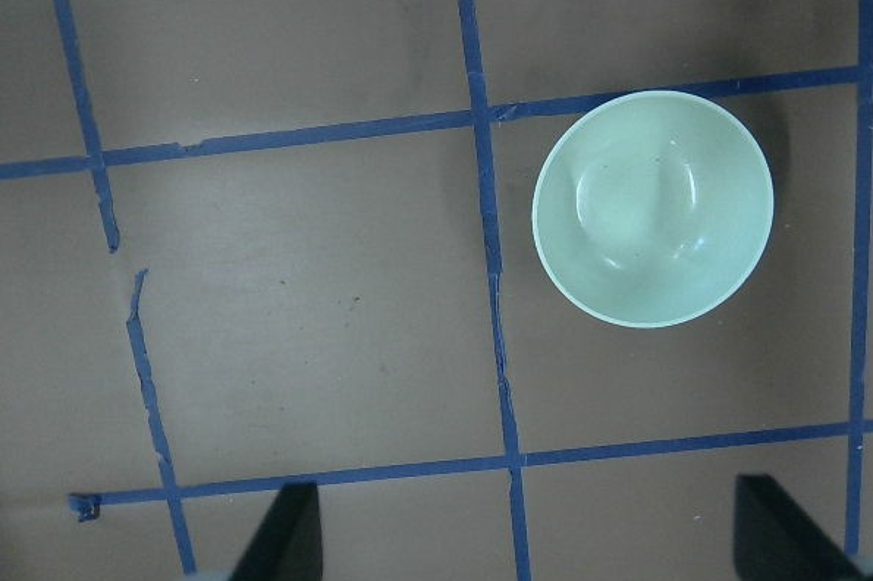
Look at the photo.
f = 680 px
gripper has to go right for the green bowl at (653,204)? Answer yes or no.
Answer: yes
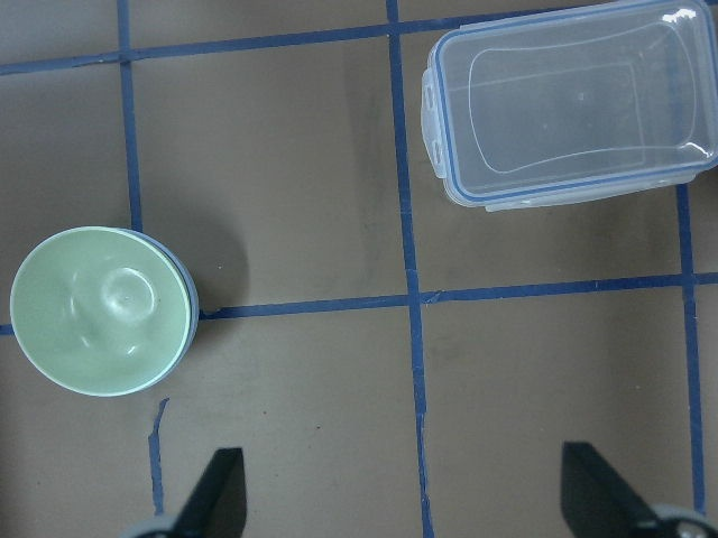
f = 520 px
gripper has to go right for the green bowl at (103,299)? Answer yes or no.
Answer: no
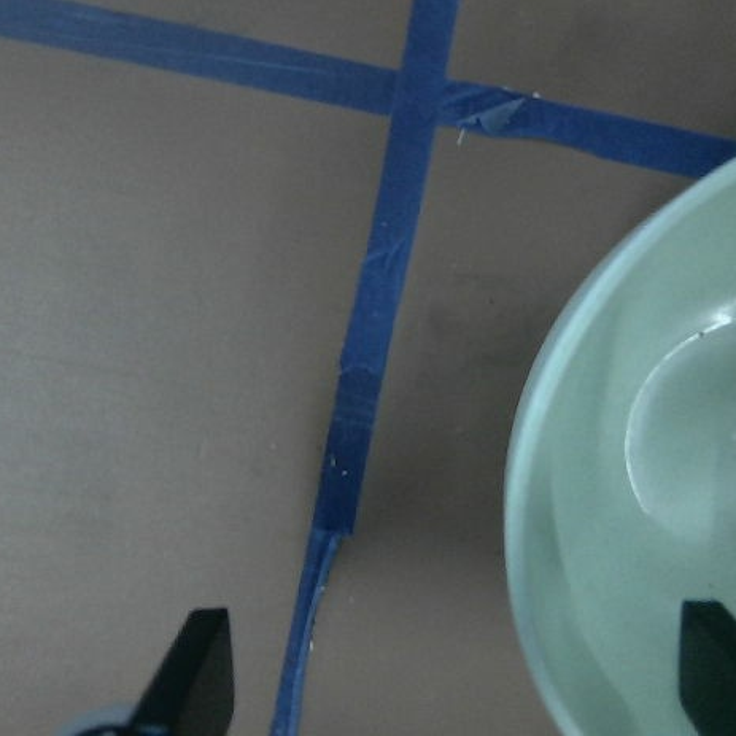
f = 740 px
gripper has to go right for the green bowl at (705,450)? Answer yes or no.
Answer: yes
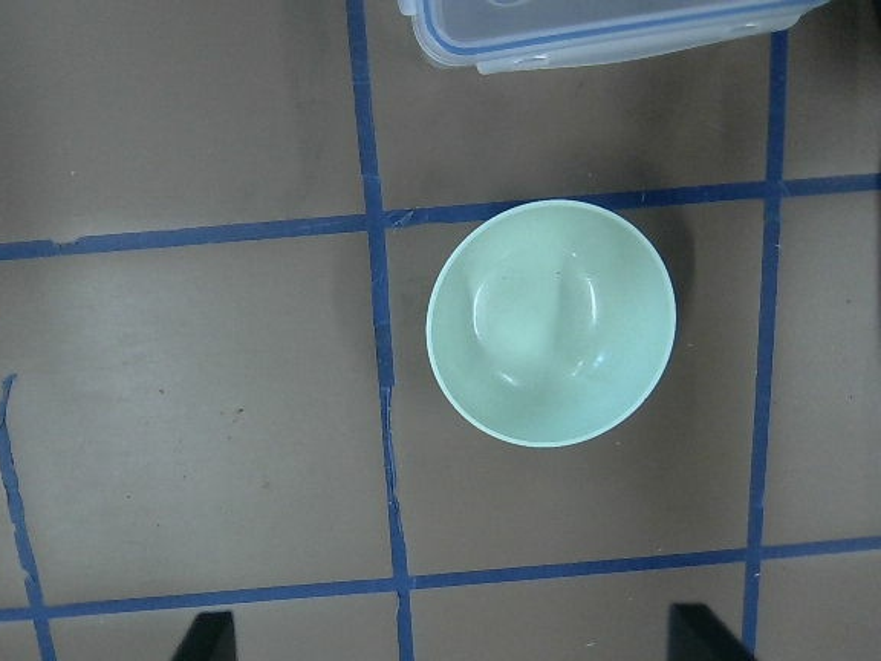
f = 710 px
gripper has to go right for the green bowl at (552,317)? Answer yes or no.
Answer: yes
